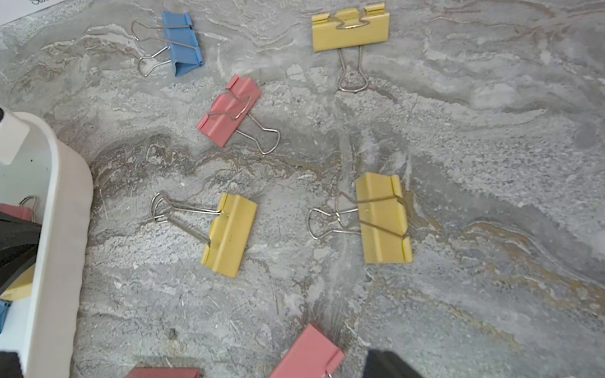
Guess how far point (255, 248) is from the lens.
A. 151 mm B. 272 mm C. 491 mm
B. 272 mm
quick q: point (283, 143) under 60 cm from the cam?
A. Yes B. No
A. Yes
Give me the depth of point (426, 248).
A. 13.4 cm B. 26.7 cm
B. 26.7 cm
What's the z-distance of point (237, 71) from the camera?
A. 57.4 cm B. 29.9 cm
B. 29.9 cm
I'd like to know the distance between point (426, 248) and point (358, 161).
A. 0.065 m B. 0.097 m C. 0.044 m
A. 0.065 m
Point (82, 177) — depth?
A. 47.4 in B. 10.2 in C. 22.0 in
B. 10.2 in
